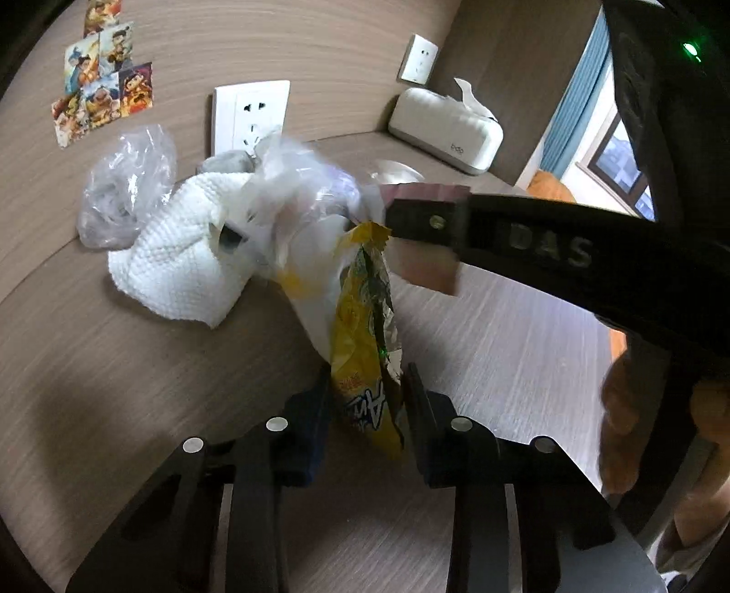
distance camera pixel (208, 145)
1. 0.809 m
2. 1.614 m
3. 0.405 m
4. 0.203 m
4
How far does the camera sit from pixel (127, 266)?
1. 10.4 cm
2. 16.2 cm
1
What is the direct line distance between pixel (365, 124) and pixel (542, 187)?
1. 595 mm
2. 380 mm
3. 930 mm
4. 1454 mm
4
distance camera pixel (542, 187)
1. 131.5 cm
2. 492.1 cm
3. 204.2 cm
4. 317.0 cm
1
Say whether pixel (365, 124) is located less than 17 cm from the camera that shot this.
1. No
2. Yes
1
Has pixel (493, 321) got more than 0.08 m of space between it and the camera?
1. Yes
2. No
1
